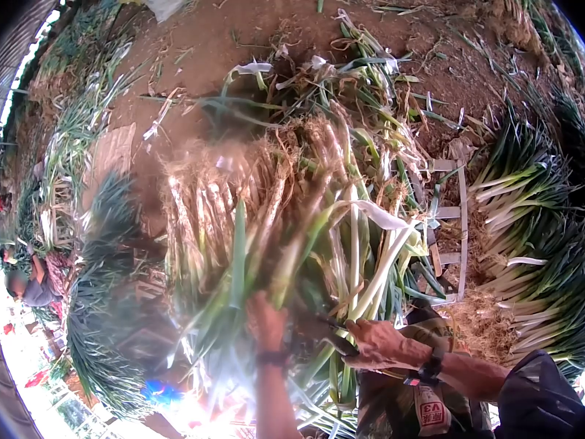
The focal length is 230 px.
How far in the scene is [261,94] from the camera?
986 mm

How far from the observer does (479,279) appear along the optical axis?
29.32 inches

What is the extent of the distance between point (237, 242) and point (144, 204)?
40.02 inches

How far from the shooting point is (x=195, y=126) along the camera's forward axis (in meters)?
1.080

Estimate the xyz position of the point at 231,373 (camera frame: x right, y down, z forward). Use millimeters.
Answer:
(-193, 481, 569)

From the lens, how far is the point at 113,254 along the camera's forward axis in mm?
1014

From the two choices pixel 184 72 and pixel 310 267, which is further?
pixel 184 72

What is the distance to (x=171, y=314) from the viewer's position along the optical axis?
73.4 cm

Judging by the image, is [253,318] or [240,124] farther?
[240,124]

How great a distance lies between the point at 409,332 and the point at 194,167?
80.3 cm

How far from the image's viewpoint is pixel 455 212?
26.13 inches

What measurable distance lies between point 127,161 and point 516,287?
7.311 feet

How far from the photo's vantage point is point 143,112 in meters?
1.138

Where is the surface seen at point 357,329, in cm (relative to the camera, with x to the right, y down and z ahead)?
(12.0, 20.0, 36.8)

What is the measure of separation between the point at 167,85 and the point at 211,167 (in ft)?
3.454

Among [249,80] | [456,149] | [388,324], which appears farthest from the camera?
[249,80]

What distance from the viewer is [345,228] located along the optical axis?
0.591 m

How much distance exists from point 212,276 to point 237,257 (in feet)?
0.351

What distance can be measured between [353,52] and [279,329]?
48.24 inches

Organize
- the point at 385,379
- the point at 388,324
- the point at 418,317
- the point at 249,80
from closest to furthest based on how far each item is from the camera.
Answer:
the point at 388,324 < the point at 385,379 < the point at 418,317 < the point at 249,80

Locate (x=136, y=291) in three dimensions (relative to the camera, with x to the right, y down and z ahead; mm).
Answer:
(-917, 407, 1036)

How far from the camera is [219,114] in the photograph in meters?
1.024

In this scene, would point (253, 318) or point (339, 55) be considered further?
point (339, 55)
